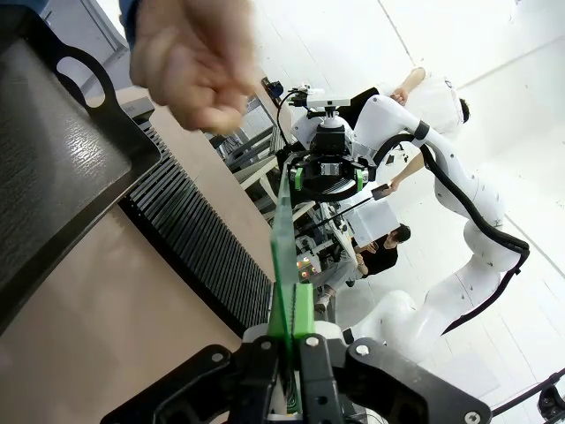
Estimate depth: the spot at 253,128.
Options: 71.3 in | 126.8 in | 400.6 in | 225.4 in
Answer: 126.8 in
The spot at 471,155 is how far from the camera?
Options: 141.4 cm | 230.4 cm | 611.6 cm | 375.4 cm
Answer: 375.4 cm
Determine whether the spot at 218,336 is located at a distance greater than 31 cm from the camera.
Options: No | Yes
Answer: Yes
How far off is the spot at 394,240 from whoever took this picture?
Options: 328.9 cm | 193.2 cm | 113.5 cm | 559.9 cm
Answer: 328.9 cm
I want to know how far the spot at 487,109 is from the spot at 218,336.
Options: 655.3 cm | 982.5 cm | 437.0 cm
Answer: 437.0 cm
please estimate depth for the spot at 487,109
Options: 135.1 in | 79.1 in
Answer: 135.1 in
